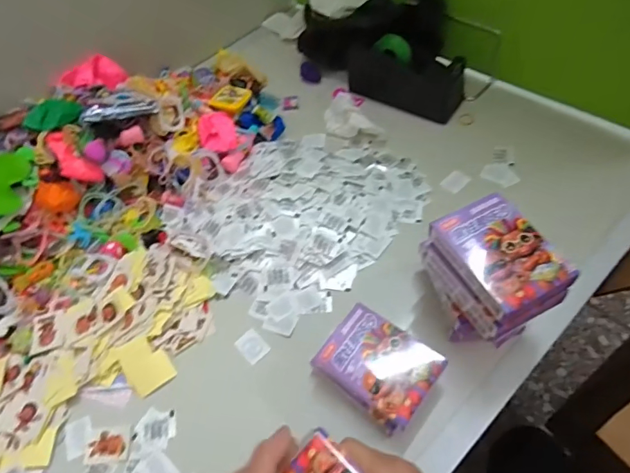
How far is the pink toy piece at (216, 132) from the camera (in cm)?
53.1
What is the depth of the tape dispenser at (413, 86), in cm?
57.9
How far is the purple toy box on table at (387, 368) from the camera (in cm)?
38.4
